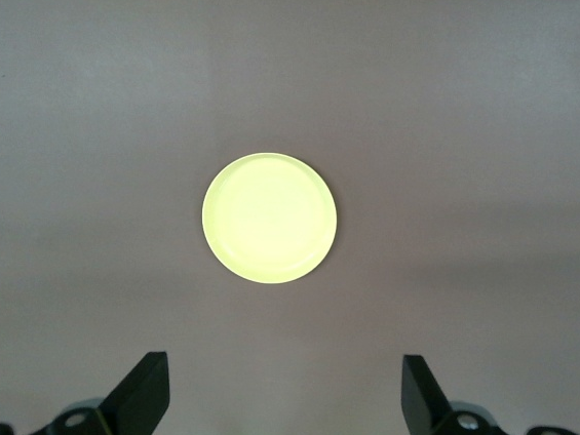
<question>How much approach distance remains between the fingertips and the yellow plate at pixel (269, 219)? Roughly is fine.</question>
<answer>roughly 40 cm</answer>
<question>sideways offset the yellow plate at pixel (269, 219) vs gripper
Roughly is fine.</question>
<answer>5 cm to the left</answer>
